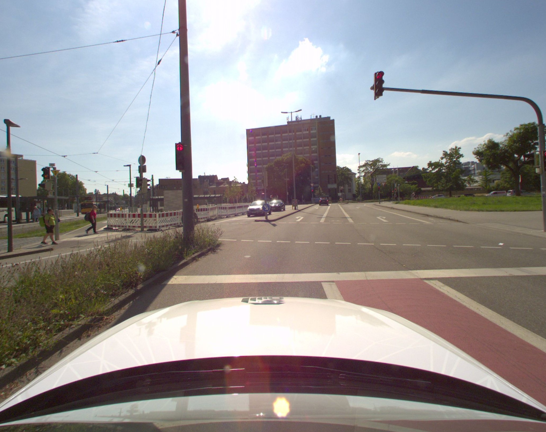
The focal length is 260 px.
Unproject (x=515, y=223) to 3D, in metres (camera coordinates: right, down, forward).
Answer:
(11.88, 0.32, 13.46)

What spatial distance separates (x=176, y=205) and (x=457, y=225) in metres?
22.1

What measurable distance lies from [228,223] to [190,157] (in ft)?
33.1

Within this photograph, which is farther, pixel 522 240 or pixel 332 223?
pixel 332 223

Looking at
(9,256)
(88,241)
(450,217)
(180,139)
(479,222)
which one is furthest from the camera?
(450,217)

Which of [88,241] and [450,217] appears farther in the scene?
[450,217]

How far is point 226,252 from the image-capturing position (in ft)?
25.0

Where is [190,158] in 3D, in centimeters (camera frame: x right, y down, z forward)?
(-261, -178, 788)

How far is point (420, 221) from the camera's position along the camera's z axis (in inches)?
643

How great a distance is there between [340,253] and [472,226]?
10037 mm

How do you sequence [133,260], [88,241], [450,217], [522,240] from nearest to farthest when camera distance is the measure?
[133,260] < [522,240] < [88,241] < [450,217]

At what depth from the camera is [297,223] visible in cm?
1587

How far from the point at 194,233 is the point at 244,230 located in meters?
5.35

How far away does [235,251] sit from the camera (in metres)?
7.63

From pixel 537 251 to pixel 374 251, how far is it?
4.14 m

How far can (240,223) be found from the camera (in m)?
17.3

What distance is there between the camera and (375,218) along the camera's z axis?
18563 millimetres

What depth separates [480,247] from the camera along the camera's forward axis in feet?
26.3

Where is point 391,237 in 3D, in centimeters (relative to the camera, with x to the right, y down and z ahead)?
(436, 78, 991)

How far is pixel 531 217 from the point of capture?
15.0 m

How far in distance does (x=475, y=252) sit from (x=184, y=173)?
8530 mm

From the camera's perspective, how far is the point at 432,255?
709cm

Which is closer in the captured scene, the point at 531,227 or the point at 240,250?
the point at 240,250
